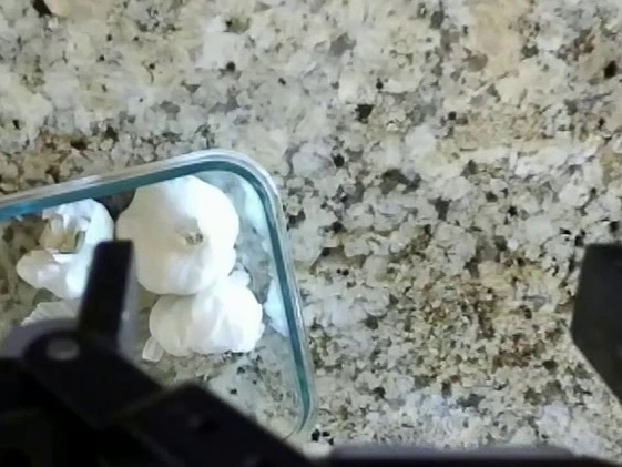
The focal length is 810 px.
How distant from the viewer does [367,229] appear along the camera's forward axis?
0.447 m

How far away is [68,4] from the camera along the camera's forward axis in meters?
0.376

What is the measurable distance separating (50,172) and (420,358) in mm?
235

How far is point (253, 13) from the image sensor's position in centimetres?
39.3

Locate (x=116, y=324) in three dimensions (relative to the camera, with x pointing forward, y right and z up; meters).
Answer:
(0.124, -0.030, -0.014)

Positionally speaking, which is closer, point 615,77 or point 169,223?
point 169,223

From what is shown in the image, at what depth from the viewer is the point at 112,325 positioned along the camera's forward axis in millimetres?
124

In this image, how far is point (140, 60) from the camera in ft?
1.286

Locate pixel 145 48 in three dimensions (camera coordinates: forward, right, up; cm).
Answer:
(39.0, -8.1, 9.1)

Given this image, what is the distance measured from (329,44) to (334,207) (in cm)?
8.7

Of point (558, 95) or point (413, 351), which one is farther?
point (413, 351)

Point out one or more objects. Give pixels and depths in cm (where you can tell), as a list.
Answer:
- glass bowl [293,327]
- speckled granite countertop [435,136]: 43.4 cm

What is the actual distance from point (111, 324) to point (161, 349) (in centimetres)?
31.9

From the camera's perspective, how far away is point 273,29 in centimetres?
39.8

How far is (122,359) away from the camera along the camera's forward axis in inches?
4.44

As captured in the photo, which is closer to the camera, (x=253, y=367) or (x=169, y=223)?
(x=169, y=223)

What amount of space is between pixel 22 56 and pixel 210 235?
127mm

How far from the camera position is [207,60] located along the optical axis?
1.305 ft
